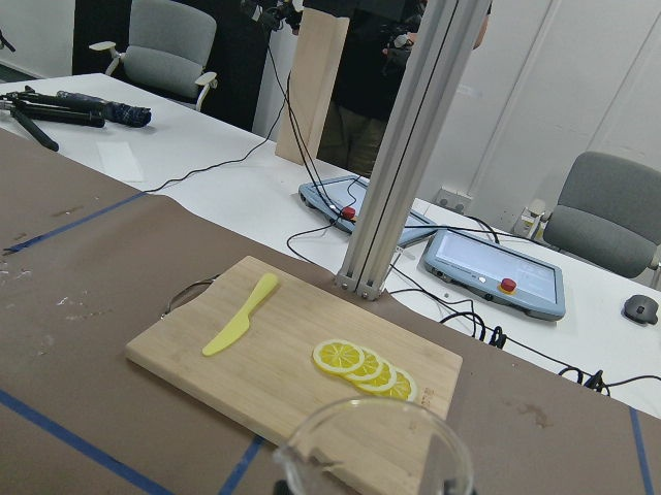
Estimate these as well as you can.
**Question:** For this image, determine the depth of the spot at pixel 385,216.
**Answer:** About 62.7 centimetres

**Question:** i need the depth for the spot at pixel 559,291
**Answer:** About 101.8 centimetres

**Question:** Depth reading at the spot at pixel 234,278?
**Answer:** About 63.5 centimetres

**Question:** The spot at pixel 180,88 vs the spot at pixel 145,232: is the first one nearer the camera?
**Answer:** No

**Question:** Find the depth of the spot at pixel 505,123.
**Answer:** About 233.2 centimetres

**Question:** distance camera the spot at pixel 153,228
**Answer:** About 71.9 centimetres

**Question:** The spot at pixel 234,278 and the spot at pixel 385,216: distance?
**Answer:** About 21.6 centimetres

